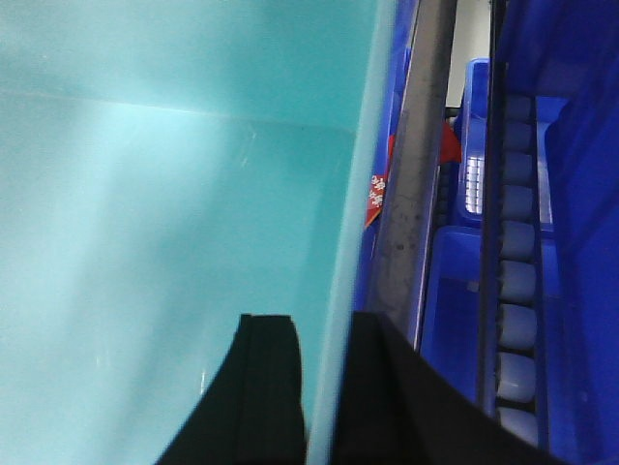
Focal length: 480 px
Q: Estimate the distance from the camera to the surface at (29,79). (in m)
A: 0.227 metres
Q: How far apart are the surface at (431,55) and the surface at (284,134) in real space, point to point in m?
A: 0.252 metres
Q: Distance of the surface at (103,383) from the lens in m?
A: 0.201 metres
Q: Check whether the distance from the camera to the surface at (224,348) is below 0.12 metres.
A: No
Q: Distance of the surface at (284,134) from the lens in m?
A: 0.227 metres
Q: farther from camera: the surface at (193,237) or the surface at (431,55)?
A: The surface at (431,55)
Q: Estimate the distance from the camera to the surface at (536,48). (in m)
A: 0.416 metres
